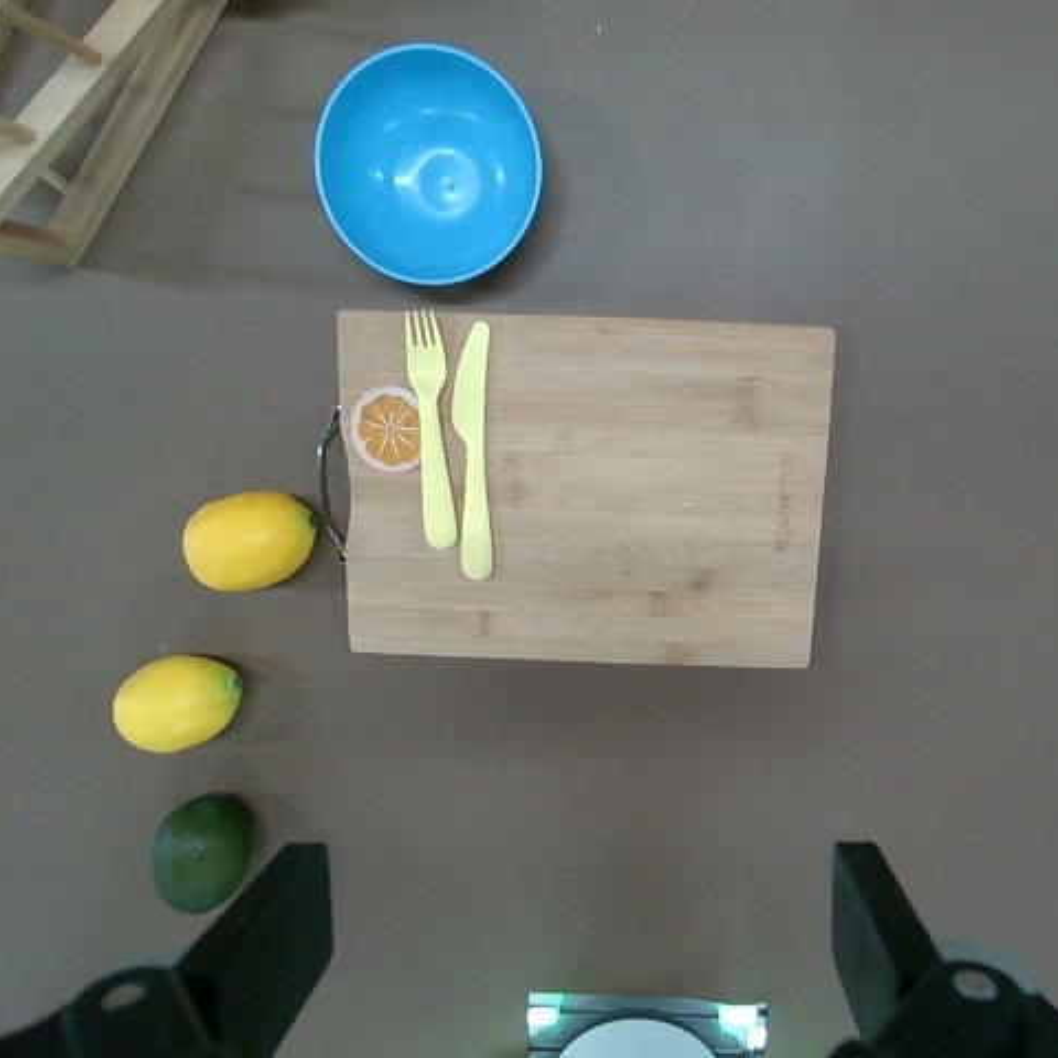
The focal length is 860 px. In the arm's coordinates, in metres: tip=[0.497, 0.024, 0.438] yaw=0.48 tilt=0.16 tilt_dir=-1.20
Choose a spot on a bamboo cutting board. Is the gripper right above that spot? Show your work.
Bamboo cutting board: pixel (657, 446)
Going straight down, the gripper lands at: (632, 475)
Offset right in the picture ≈ 0.018 m
Offset up in the picture ≈ 0.020 m
Picture right, in the arm's axes = (cos(yaw), sin(yaw)) = (cos(0.48), sin(0.48)) = (0.887, 0.462)
Picture up, in the arm's axes = (-sin(yaw), cos(yaw)) = (-0.462, 0.887)
Move = offset right × picture right + offset up × picture up = 0.018 × (0.887, 0.462) + 0.020 × (-0.462, 0.887) = (0.007, 0.026) m
Goal = tip + move = (0.497, 0.024) + (0.007, 0.026) = (0.504, 0.050) m
Length of the move = √(0.007² + 0.026²) = 0.027 m
Lined up (within 0.02 m)? 0.027 ≥ 0.02, so no
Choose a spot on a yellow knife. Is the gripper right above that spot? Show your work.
Yellow knife: pixel (470, 384)
Going straight down, the gripper lands at: (632, 475)
Offset right in the picture ≈ -0.105 m
Offset up in the picture ≈ 0.064 m
Picture right, in the arm's axes = (cos(yaw), sin(yaw)) = (cos(0.48), sin(0.48)) = (0.887, 0.462)
Picture up, in the arm's axes = (-sin(yaw), cos(yaw)) = (-0.462, 0.887)
Move = offset right × picture right + offset up × picture up = -0.105 × (0.887, 0.462) + 0.064 × (-0.462, 0.887) = (-0.123, 0.008) m
Goal = tip + move = (0.497, 0.024) + (-0.123, 0.008) = (0.374, 0.032) m
Length of the move = √((-0.123)² + 0.008²) = 0.123 m
Lined up (within 0.02 m)? 0.123 ≥ 0.02, so no
